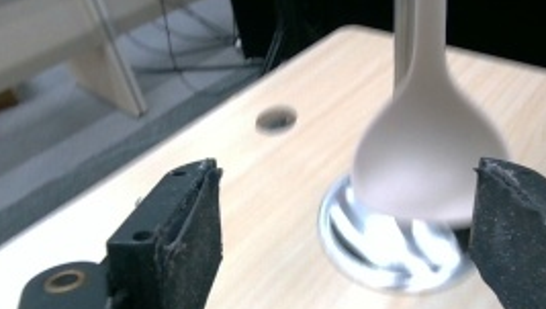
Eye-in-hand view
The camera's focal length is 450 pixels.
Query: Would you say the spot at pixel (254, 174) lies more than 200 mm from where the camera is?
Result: yes
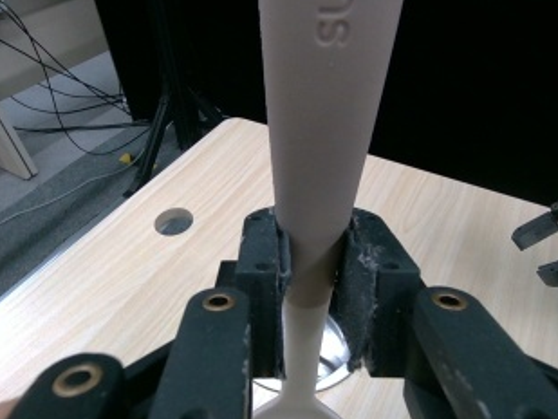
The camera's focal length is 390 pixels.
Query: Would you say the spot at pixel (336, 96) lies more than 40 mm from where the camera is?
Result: yes
